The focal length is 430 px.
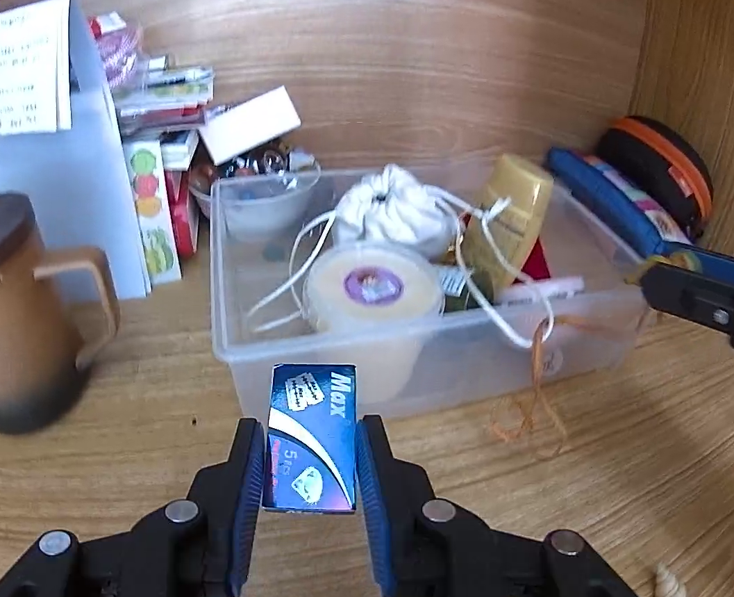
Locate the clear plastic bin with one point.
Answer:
(459, 361)

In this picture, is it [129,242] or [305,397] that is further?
[129,242]

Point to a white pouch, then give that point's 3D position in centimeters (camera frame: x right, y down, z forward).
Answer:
[389, 208], at (1.3, -4.8, 22.4)

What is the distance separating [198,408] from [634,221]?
39.8cm

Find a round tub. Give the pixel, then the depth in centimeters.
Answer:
(372, 291), 20.5 centimeters

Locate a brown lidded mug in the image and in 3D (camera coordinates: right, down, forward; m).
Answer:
(1, 319), at (-0.164, 0.007, 0.140)

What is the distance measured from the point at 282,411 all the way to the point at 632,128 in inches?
18.97

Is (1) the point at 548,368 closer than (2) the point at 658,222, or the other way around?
(1) the point at 548,368

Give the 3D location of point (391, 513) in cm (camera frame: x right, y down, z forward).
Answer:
(0.6, 4.1, 7.6)

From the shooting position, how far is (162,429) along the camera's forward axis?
0.659 feet

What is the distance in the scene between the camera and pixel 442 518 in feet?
0.238

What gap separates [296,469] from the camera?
0.357ft

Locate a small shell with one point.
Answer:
(671,593)

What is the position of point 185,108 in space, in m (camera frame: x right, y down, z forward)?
(-0.113, -0.125, 0.238)

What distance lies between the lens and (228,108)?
0.284 metres

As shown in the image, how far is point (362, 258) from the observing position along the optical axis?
0.729 feet

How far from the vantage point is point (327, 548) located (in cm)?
16.9

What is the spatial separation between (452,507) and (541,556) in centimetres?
2.1

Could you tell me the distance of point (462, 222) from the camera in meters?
0.240

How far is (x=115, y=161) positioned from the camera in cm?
22.0

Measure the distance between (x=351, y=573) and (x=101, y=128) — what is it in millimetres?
273
